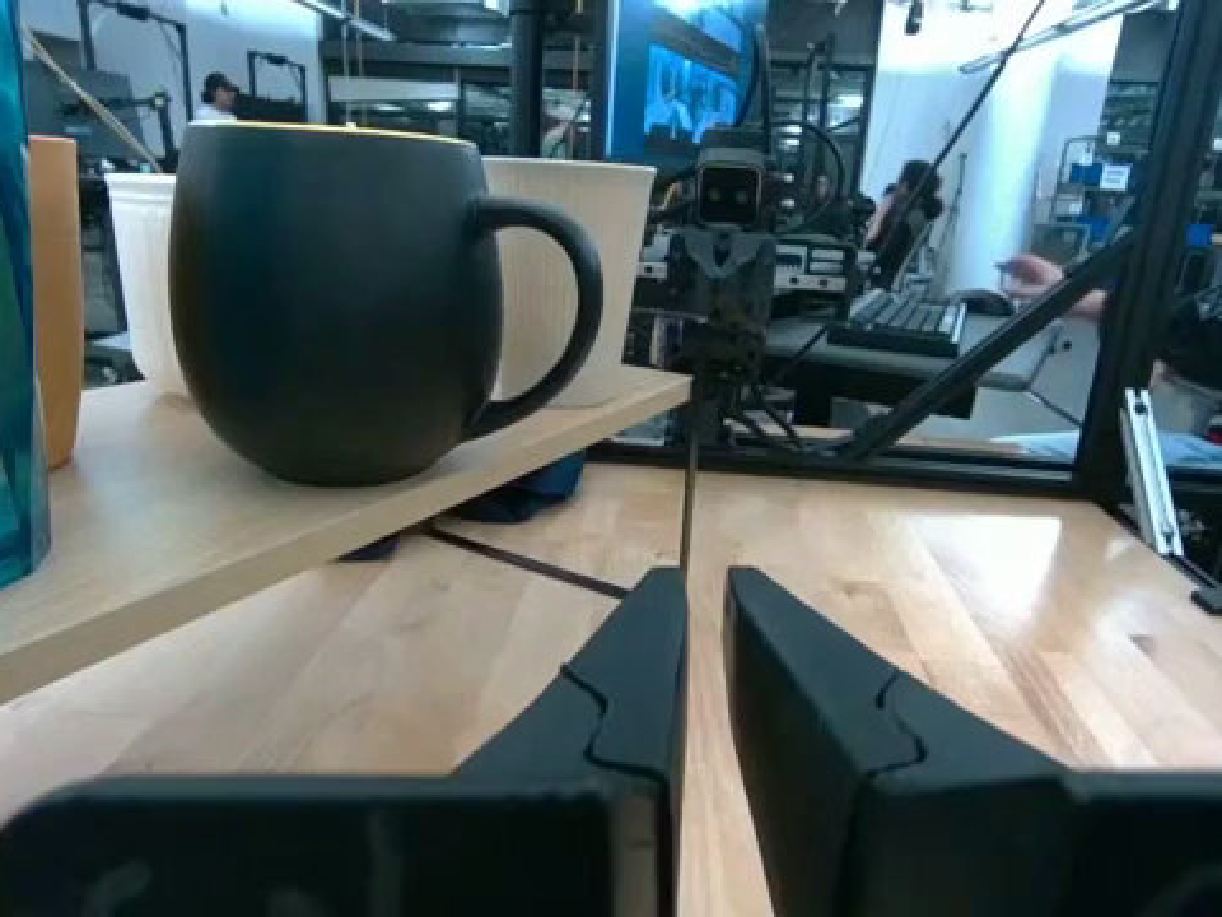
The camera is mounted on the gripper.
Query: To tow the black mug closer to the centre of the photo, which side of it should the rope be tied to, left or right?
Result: Right.
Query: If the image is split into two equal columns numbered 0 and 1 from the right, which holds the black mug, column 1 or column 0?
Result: Column 1.
